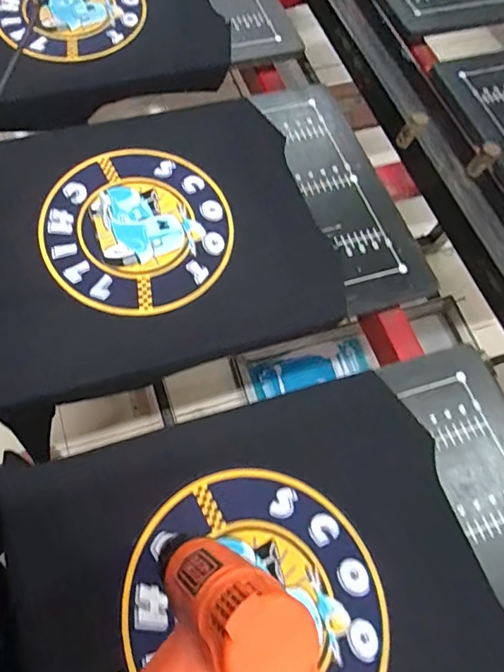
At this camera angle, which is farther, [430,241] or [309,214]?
[430,241]

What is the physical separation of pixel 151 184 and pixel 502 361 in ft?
4.142

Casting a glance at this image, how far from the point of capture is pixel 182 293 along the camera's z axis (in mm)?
662

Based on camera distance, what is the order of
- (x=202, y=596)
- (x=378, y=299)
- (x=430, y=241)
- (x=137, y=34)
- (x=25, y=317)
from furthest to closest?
1. (x=430, y=241)
2. (x=137, y=34)
3. (x=378, y=299)
4. (x=25, y=317)
5. (x=202, y=596)

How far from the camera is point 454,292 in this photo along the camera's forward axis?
66.88 inches

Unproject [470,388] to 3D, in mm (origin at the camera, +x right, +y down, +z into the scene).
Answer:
(266, 63, 685)

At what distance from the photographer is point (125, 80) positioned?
794mm

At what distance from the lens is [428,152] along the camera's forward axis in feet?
2.568

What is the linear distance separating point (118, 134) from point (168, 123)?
0.081 meters

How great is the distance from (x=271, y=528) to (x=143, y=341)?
0.846 feet

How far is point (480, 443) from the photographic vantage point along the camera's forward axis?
65.3 centimetres

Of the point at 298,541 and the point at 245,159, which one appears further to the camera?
the point at 245,159

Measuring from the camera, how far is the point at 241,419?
2.000 feet

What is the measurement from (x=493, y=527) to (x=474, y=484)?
4.6 cm

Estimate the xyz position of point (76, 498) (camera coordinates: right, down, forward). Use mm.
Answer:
(-195, 179, 554)

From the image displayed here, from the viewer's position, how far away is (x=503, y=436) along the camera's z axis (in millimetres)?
666

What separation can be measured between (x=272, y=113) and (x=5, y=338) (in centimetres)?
53.6

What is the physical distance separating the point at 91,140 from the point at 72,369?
36.1cm

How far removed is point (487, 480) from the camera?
63.9 centimetres

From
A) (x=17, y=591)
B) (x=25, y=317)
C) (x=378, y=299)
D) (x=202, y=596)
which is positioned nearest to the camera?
(x=202, y=596)

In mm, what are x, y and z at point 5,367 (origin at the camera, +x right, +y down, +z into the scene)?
(-301, 39, 593)

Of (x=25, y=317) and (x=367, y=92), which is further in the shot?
(x=367, y=92)

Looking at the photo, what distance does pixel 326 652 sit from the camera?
21.17 inches
